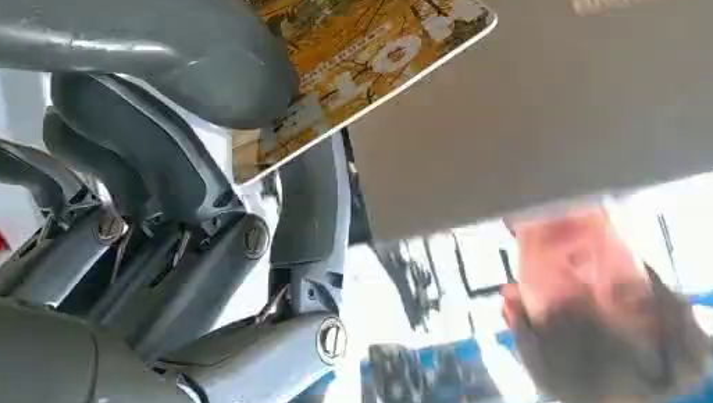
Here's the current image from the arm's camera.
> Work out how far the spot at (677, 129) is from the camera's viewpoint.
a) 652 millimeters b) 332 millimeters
b) 332 millimeters
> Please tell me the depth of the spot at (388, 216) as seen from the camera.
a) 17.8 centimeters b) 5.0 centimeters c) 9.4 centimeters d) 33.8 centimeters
d) 33.8 centimeters
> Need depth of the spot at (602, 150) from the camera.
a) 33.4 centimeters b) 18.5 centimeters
a) 33.4 centimeters
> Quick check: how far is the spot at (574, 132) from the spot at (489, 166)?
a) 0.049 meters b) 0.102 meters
a) 0.049 meters
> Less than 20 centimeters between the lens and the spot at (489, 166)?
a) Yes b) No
b) No
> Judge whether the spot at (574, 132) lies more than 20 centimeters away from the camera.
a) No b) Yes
b) Yes
